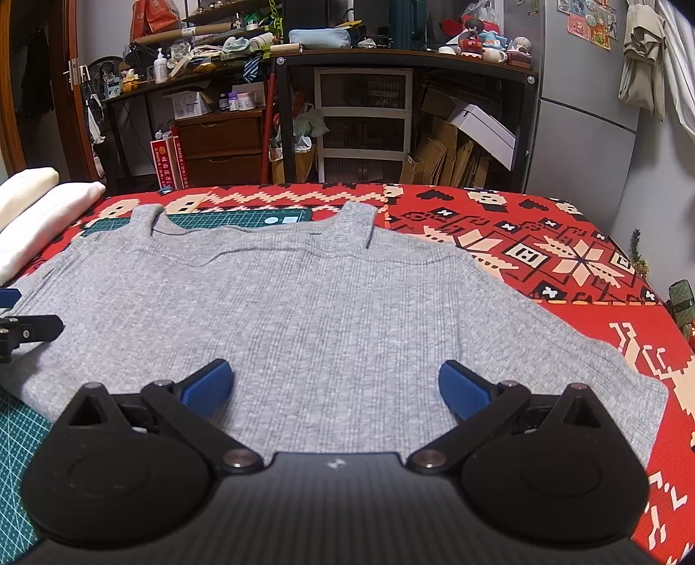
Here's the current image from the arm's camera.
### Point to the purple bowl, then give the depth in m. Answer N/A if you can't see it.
N/A

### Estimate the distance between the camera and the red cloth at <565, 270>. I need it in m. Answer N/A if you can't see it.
0.229

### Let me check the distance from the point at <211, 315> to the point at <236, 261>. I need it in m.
0.057

